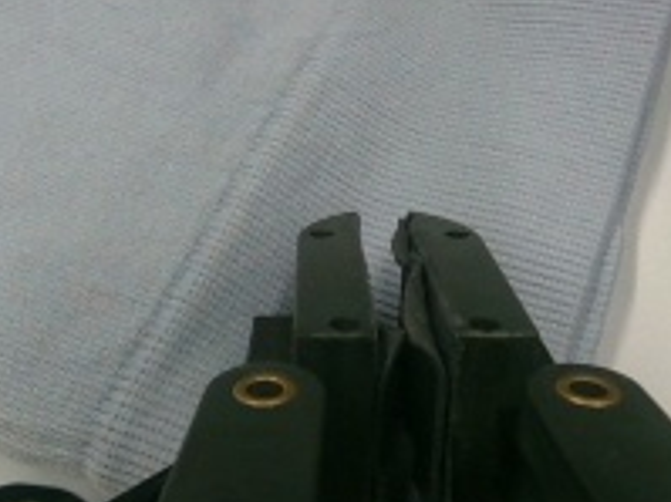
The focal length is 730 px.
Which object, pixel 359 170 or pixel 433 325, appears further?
pixel 359 170

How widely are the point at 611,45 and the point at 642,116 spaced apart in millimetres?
14

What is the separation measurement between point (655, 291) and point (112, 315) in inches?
3.29

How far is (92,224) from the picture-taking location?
9.6 cm

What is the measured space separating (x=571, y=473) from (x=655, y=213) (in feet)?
0.250

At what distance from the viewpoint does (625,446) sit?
0.209 ft

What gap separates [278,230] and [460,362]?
3.6 centimetres

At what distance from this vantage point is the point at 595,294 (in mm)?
103

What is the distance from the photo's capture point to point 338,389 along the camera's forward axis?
0.077m

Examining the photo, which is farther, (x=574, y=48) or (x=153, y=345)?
(x=574, y=48)

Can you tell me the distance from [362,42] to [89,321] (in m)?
0.065

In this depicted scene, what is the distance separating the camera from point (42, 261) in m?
0.093

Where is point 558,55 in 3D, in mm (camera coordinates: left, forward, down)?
(-38, 127, -33)

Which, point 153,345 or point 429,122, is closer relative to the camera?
point 153,345

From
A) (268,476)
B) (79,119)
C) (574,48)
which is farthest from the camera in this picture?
(574,48)

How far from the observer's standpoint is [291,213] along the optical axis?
0.103 m

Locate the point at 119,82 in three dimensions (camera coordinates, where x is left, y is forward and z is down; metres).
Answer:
(0.031, 0.108, -0.024)

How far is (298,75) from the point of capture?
0.378 feet

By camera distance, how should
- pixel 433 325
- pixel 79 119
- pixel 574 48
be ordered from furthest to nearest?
1. pixel 574 48
2. pixel 79 119
3. pixel 433 325

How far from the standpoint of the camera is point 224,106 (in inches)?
4.28

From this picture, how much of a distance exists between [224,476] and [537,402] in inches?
1.20

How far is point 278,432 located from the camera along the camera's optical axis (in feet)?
0.215

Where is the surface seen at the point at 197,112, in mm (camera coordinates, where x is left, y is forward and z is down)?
(20, 107, -20)
